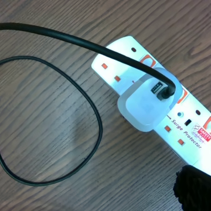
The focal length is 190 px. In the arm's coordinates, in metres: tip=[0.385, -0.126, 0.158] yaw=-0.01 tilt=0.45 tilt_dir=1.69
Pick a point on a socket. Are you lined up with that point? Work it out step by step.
Socket: at (199, 132)
Spot straight below the gripper: (96, 131)
Error right in the picture ≈ 0.125 m
Error up in the picture ≈ 0.005 m
Picture right, in the arm's axes = (cos(yaw), sin(yaw)) = (cos(-0.01), sin(-0.01)) = (1.000, -0.010)
Picture up, in the arm's axes = (-sin(yaw), cos(yaw)) = (0.010, 1.000)
Move = error right × picture right + error up × picture up = 0.125 × (1.000, -0.010) + 0.005 × (0.010, 1.000) = (0.125, 0.004) m
New position = tip + move = (0.385, -0.126) + (0.125, 0.004) = (0.510, -0.122) m
Distance to move = √(0.125² + 0.004²) = 0.125 m
Lined up (within 0.02 m)? 0.125 ≥ 0.02, so no
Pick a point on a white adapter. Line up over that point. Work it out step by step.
White adapter: at (145, 105)
Spot straight below the gripper: (96, 131)
Error right in the picture ≈ 0.054 m
Error up in the picture ≈ 0.037 m
Picture right, in the arm's axes = (cos(yaw), sin(yaw)) = (cos(-0.01), sin(-0.01)) = (1.000, -0.010)
Picture up, in the arm's axes = (-sin(yaw), cos(yaw)) = (0.010, 1.000)
Move = error right × picture right + error up × picture up = 0.054 × (1.000, -0.010) + 0.037 × (0.010, 1.000) = (0.054, 0.036) m
New position = tip + move = (0.385, -0.126) + (0.054, 0.036) = (0.439, -0.090) m
Distance to move = √(0.054² + 0.036²) = 0.065 m
Lined up already (within 0.02 m)? 0.065 ≥ 0.02, so no
